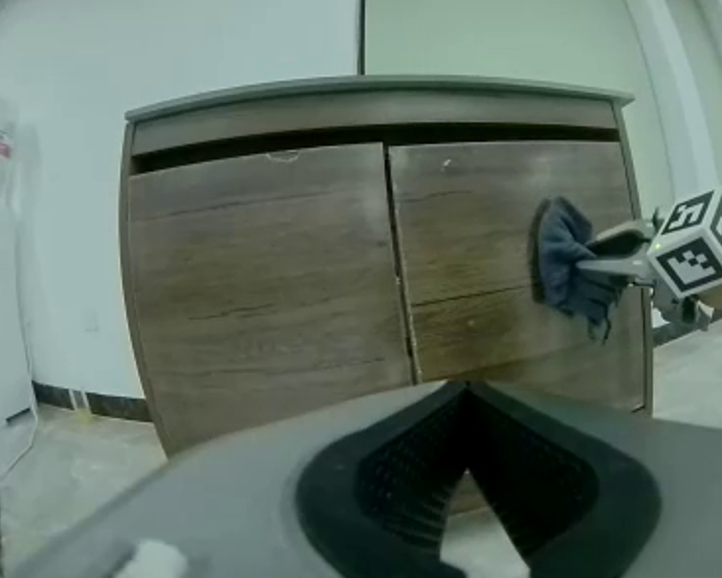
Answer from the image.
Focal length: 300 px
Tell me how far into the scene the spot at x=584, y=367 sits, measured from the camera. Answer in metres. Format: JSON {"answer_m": 0.341}
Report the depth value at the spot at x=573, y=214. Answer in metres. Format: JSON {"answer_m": 0.312}
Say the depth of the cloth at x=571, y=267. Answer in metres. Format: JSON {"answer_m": 0.311}
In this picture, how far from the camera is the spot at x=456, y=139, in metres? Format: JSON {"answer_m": 0.329}
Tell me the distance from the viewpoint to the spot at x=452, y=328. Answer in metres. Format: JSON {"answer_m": 0.355}
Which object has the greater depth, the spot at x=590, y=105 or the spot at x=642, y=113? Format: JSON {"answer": "spot at x=642, y=113"}
